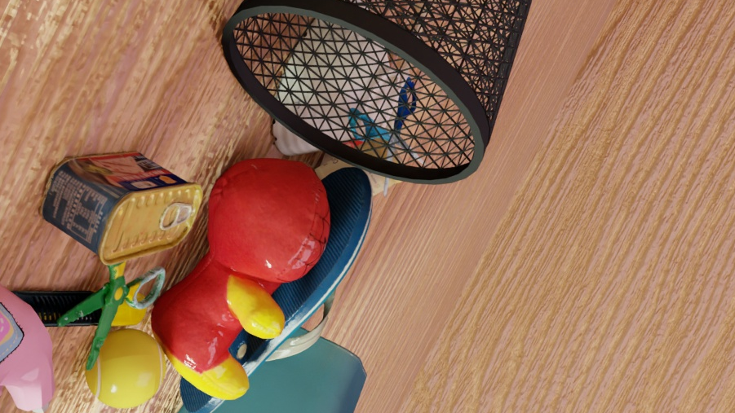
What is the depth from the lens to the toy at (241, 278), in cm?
66.9
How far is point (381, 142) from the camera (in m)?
0.724
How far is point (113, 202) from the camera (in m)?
0.491
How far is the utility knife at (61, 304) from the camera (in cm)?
56.0
